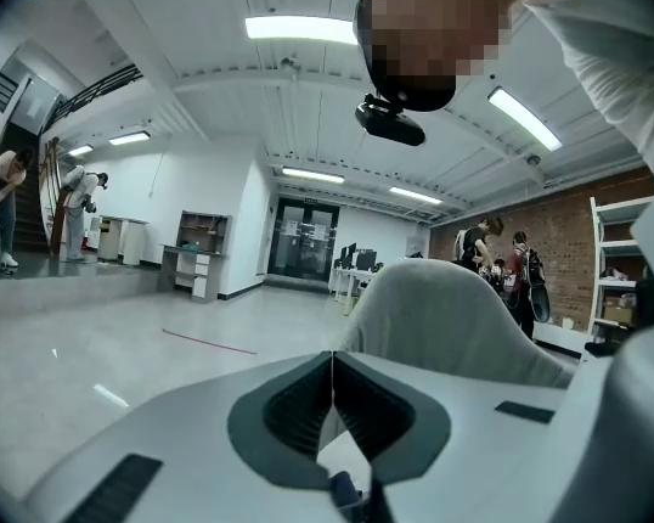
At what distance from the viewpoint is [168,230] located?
2.51m

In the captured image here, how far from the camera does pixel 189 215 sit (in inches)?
99.46

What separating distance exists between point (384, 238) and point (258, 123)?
12.442 feet

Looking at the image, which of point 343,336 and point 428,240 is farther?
point 428,240

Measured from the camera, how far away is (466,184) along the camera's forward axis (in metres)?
3.12

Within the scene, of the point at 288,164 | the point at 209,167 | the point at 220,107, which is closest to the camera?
the point at 220,107

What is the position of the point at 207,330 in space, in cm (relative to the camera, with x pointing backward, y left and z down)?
(-153.2, 116.3, 66.8)

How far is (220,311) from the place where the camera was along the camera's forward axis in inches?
83.52

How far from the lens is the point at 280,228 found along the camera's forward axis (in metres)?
4.45

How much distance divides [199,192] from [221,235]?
0.91 meters

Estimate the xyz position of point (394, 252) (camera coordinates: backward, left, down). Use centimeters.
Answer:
(-468.6, -180.1, -24.3)

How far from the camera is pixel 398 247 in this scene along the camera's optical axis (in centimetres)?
464.7

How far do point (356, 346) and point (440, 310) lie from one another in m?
0.17

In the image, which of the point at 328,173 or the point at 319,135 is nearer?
the point at 319,135

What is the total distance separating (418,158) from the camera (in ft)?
9.26

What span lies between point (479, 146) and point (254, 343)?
13.007 ft

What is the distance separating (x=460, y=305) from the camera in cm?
28.6

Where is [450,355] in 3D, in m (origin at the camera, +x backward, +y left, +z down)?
(-0.265, -0.218, 0.168)

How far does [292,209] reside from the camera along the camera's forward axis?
450.2cm

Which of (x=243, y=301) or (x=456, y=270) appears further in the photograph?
(x=243, y=301)

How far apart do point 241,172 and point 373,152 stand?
2332mm

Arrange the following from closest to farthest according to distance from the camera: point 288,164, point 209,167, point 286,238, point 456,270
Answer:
point 456,270 < point 209,167 < point 288,164 < point 286,238

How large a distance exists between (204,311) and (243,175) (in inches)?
85.17
